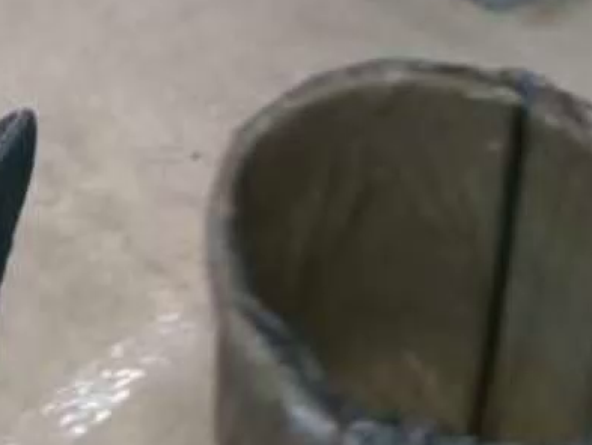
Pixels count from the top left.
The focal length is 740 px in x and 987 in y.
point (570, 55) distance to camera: 1.050 meters
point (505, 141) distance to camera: 0.455 meters
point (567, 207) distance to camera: 0.447 meters
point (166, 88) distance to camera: 0.928 meters
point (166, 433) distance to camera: 0.600 meters
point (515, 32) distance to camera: 1.081 meters
